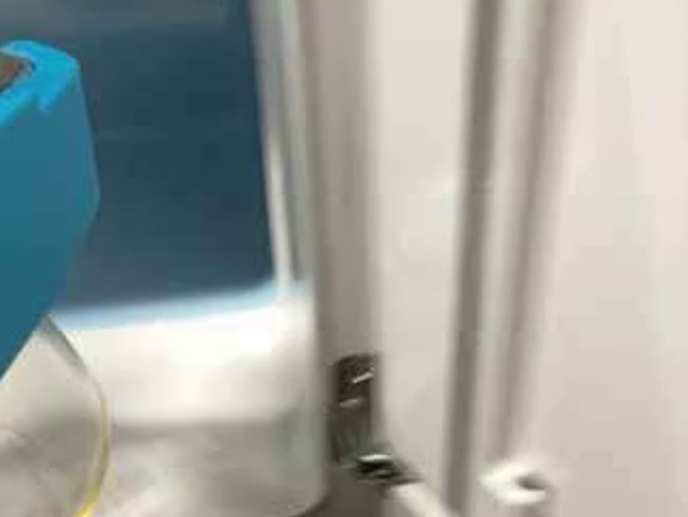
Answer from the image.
**Give the depth of the surface at (x=686, y=236) relative to the camera.**
I'd say 5 in.

**Which one is less deep in the scene, the surface at (x=148, y=67) or the surface at (x=513, y=231)?**
The surface at (x=513, y=231) is in front.

**How far from the camera would you say the surface at (x=263, y=421) is?**
About 10 in.

**What's the depth to the surface at (x=428, y=103)?**
About 6 in.

